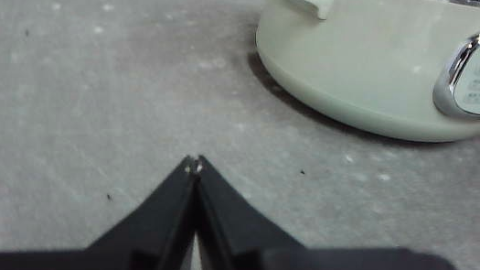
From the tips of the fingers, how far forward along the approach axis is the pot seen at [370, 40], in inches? 7.6 inches
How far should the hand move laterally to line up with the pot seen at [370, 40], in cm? Right: 13.3 centimetres
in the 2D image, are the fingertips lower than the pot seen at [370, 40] Yes
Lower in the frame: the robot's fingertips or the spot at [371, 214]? The spot at [371, 214]
